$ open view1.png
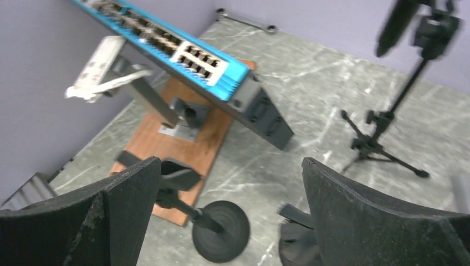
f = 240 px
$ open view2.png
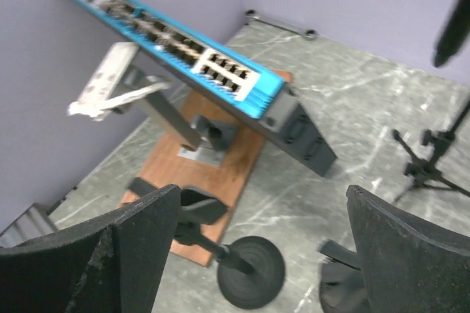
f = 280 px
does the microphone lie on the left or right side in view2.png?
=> Right.
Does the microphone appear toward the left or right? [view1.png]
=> Right.
